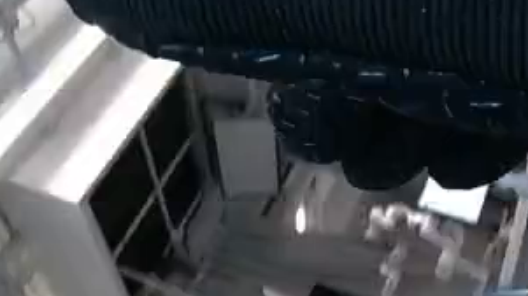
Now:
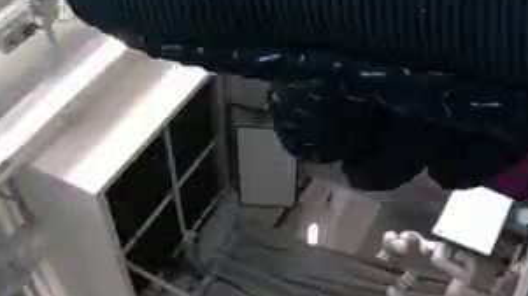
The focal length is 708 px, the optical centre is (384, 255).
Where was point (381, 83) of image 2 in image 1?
on the gripper
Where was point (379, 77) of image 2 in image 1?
on the gripper
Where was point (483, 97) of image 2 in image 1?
on the gripper
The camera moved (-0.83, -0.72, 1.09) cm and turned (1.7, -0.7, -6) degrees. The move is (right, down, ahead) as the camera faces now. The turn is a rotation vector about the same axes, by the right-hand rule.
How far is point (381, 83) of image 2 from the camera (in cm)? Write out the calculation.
Same point in image 1: it moves with the camera, so can't triangulate
Depth: about 8.3 cm
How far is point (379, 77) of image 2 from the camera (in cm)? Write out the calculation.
Same point in image 1: it moves with the camera, so can't triangulate
Depth: about 8.2 cm
